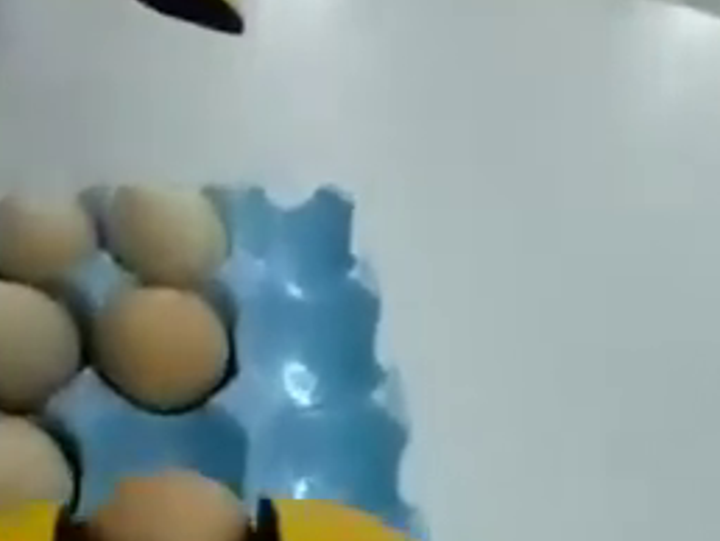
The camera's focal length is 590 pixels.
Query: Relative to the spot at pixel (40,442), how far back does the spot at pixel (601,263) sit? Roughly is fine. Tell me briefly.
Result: Looks like 6 inches.
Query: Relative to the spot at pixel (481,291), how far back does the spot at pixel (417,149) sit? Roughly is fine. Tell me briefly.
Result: Looks like 2 inches.
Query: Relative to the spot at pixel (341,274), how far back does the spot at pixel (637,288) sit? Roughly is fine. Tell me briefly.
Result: Looks like 3 inches.
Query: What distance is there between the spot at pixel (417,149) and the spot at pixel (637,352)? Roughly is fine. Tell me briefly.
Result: Straight line: 6 inches.
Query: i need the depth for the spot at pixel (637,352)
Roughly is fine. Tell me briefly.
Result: The camera is 10 inches from the spot at pixel (637,352).
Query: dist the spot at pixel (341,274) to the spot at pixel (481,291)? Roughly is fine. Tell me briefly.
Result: Around 3 inches, point to point.
